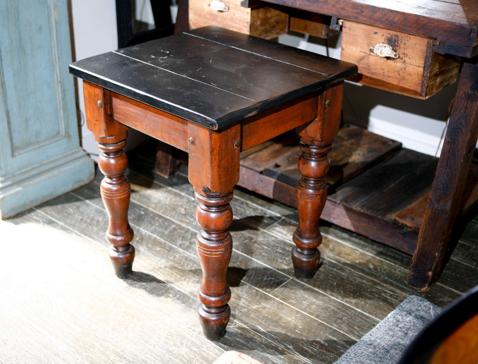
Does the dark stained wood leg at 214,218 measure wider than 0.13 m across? No
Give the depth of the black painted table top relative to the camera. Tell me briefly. Around 2.00 m.
